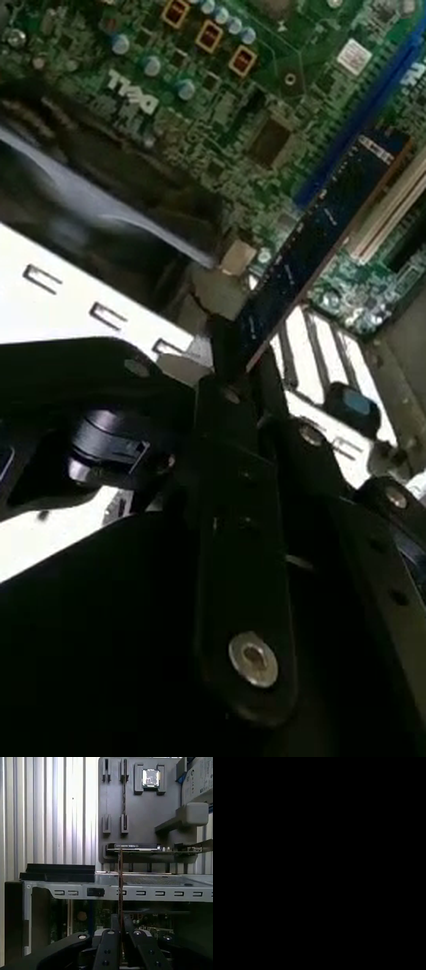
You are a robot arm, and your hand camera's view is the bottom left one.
1. Compare the depth of the surface at [109, 898] and the card located at [142, 848]; which is closer to the camera?
A: the card located at [142, 848]
B: the surface at [109, 898]
B
2. Find the distance between the surface at [36, 823] and the camera.
A: 356 millimeters
B: 1242 millimeters
C: 2319 millimeters
D: 665 millimeters
A
3. In this picture, how far from the camera is the surface at [5, 815]?
A: 353 millimeters
B: 206 millimeters
A
4. How far does the camera sit from the surface at [90, 829]?
A: 360 millimeters
B: 553 millimeters
A
5. Identify whichever of the surface at [58, 802] and the surface at [118, 962] lies farther from the camera.
A: the surface at [118, 962]
B: the surface at [58, 802]
B
6. What's the distance between the card located at [142, 848] and the surface at [118, 962]?
A: 118 millimeters
B: 226 millimeters
B
